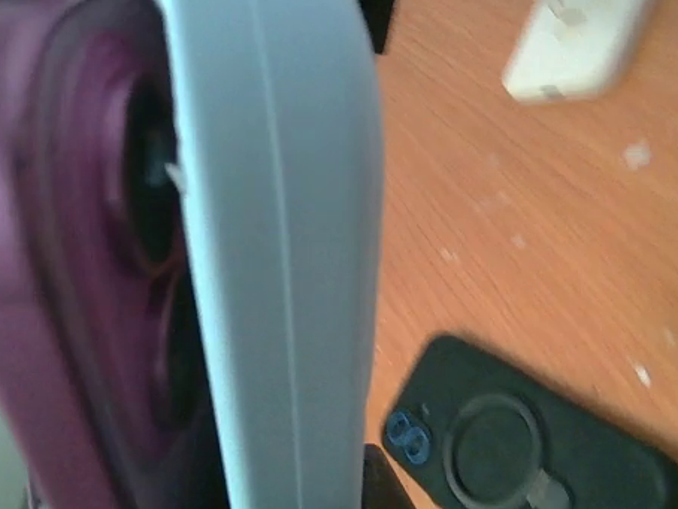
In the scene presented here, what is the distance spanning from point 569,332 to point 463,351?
0.054 metres

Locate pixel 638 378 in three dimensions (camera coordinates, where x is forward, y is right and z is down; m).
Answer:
(0.241, 0.122, 0.051)

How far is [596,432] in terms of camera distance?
0.760 ft

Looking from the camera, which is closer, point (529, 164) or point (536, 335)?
point (536, 335)

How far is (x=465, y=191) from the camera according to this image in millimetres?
378

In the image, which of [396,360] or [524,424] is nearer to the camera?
[524,424]

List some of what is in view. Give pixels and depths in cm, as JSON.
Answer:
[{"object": "purple case", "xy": [15, 299], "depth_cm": 4.9}, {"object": "phone", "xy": [61, 241], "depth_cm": 5.1}]

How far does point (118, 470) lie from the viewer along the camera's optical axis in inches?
2.34

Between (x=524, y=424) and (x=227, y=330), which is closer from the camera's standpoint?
(x=227, y=330)

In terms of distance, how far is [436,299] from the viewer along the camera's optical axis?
1.173 feet

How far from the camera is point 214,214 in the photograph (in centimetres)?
4.6

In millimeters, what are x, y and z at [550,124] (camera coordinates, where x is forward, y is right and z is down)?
(342, 121, -75)

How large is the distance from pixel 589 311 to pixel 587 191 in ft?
0.217

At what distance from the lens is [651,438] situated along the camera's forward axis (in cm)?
22.7

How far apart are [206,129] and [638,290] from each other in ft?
0.841

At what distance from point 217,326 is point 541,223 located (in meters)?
0.293

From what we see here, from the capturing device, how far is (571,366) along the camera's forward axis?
0.267 meters

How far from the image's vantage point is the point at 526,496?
0.244m
